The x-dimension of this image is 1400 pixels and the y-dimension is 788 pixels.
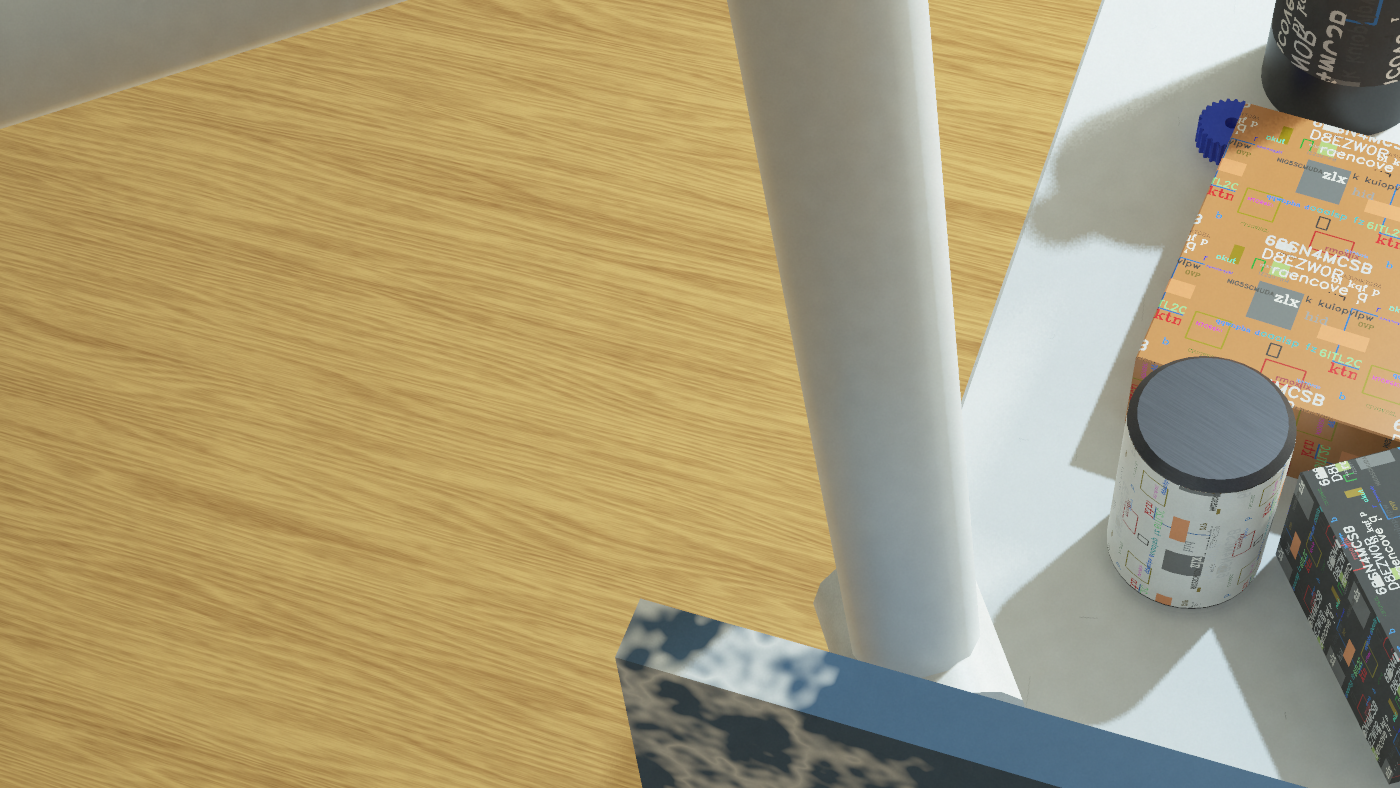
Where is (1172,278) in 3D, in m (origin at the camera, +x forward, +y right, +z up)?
(1.040, 0.236, 0.058)

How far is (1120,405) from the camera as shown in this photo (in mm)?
1066

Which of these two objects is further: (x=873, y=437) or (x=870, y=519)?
(x=870, y=519)

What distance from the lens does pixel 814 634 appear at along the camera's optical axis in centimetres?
173.9

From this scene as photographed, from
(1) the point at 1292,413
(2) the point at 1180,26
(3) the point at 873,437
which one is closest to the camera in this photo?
(3) the point at 873,437

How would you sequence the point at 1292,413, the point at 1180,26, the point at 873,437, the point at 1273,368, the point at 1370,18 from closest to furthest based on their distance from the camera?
the point at 873,437
the point at 1292,413
the point at 1273,368
the point at 1370,18
the point at 1180,26

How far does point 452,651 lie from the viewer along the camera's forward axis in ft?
5.750

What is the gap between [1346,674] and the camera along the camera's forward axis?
95.4 centimetres

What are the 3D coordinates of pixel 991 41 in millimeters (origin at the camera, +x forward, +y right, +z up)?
(2124, 297, 359)

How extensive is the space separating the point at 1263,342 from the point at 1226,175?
0.108m

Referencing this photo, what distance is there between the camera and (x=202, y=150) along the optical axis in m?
2.109

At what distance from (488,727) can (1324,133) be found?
2.937 feet

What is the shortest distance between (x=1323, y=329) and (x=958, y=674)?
1.246ft

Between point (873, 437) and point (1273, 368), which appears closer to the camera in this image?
point (873, 437)

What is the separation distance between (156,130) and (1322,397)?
1447 millimetres

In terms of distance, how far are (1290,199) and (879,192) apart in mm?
609

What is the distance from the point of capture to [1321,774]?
0.942 meters

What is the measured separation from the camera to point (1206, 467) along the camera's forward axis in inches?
35.87

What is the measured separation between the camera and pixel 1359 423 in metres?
0.983

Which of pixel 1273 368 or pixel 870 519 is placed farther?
pixel 1273 368

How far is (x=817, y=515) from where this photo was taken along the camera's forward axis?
1807 millimetres

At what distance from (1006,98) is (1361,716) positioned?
1211 mm

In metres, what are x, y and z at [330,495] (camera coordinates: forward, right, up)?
(1.853, -0.328, -0.090)
